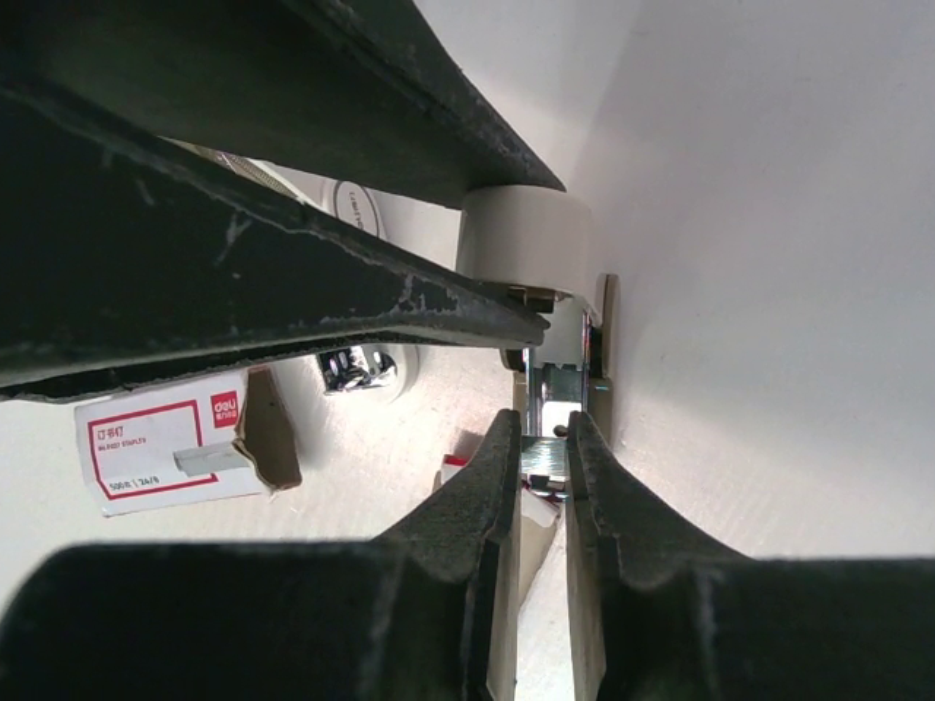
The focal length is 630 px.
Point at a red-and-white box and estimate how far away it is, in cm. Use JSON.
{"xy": [184, 444], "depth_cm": 18.8}
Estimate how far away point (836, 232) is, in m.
0.154
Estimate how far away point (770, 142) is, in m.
0.152
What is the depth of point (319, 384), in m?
0.192
